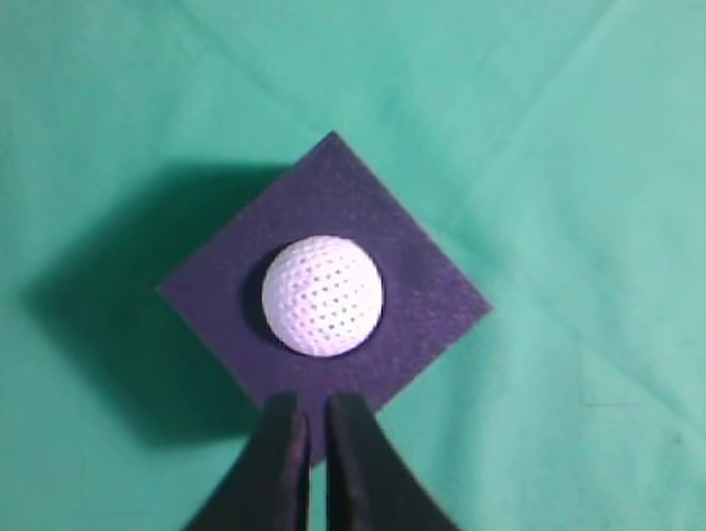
1. What's the ball's width? A rough figure will do. Reply in plain English.
Close to 4 cm.
2. Can you tell how far the ball is from the camera? A rough figure will do. Reply in plain English.
26 cm.
